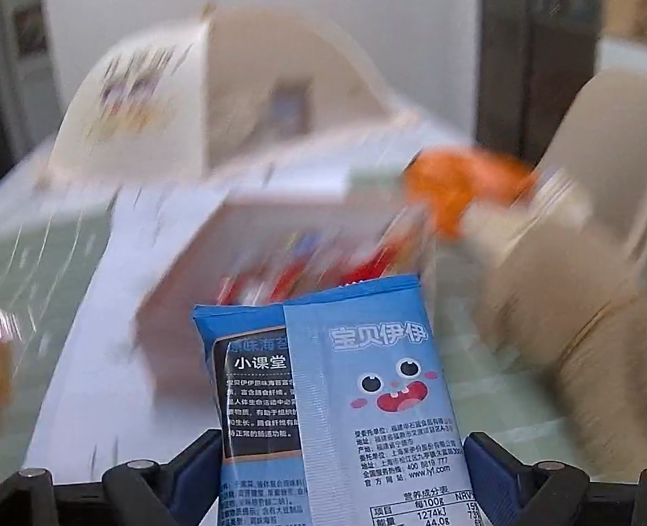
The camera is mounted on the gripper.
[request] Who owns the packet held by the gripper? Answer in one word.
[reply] Unknown
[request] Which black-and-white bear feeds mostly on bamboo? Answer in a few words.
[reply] The giant panda
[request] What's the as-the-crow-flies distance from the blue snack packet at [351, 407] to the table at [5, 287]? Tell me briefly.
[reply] Around 55.1cm, point to point.
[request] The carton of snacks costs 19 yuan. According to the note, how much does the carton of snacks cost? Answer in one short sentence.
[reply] The carton of snacks costs 19 yuan.
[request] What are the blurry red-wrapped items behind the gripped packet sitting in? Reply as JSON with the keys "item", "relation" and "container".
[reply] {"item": "red-wrapped items", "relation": "in", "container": "open box"}
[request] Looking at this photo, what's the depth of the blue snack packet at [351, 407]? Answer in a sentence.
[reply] Its depth is about 12.6cm.
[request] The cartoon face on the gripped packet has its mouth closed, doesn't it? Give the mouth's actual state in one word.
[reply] Open
